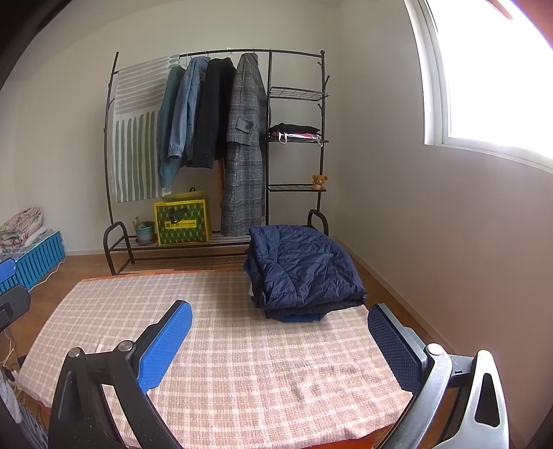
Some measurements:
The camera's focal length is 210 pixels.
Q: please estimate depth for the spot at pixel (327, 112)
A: 60.2 inches.
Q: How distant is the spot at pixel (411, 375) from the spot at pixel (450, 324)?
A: 44.7 inches.
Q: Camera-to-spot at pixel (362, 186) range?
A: 58.5 inches.
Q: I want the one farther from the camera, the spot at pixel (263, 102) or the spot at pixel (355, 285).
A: The spot at pixel (263, 102).
